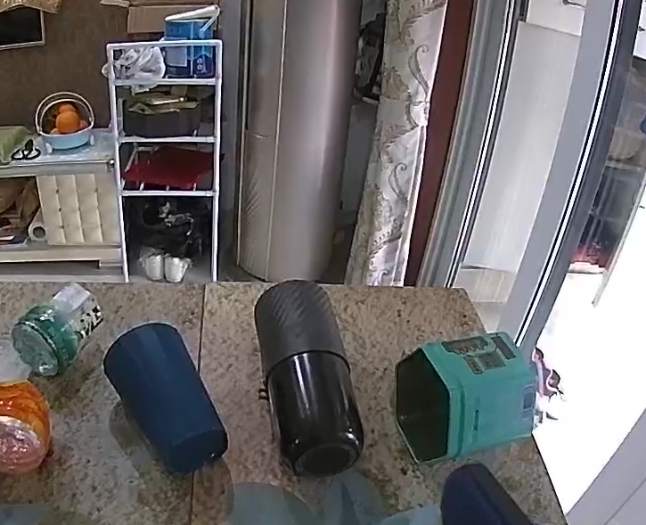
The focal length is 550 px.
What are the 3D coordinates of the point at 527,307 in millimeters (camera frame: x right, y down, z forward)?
(484, 94, 1219)

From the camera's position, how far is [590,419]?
1.53 meters

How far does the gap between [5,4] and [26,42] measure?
6.42 inches

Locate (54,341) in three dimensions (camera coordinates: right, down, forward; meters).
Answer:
(-0.235, 0.068, 0.437)

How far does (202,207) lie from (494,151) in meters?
0.95

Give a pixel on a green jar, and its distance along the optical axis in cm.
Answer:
(54, 330), 44.1 cm

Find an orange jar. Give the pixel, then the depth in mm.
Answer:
[10, 427], 347 mm

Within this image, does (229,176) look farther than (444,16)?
Yes

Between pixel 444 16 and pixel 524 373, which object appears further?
pixel 444 16

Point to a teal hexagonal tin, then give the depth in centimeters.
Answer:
(465, 396), 39.3 centimeters

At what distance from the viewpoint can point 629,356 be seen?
1.83m

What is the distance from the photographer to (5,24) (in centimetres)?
151.0

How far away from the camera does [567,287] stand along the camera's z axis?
200.6 centimetres

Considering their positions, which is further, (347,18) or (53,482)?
(347,18)

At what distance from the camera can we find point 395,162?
1560mm

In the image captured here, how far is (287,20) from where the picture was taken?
4.601 ft

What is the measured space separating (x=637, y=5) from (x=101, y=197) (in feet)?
5.29

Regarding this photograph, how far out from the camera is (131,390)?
403 millimetres

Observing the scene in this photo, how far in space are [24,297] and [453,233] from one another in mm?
1420

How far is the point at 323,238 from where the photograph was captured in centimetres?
181.3

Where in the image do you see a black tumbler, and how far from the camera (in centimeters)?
(303,385), 41.9 centimeters
